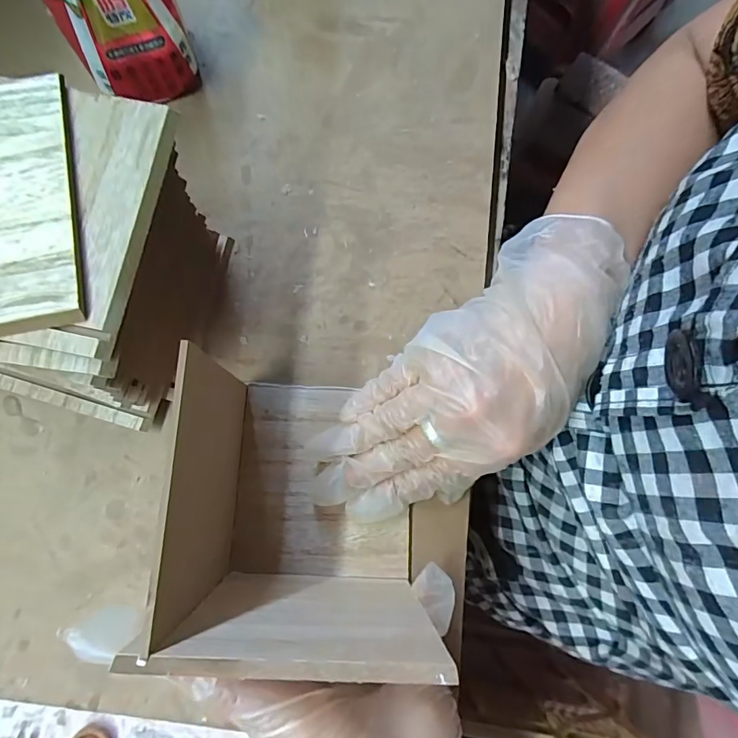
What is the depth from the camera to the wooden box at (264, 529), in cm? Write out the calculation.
Edge pixels: (110, 668), (458, 668)
True span across the view ≈ 15.9 cm
Span in the image = 458 − 110 = 348 px
Focal length ≈ 440 px
Distance from the camera = focal length × true span ÷ span in the image = 440 × 15.9 ÷ 348 = 20.1 cm
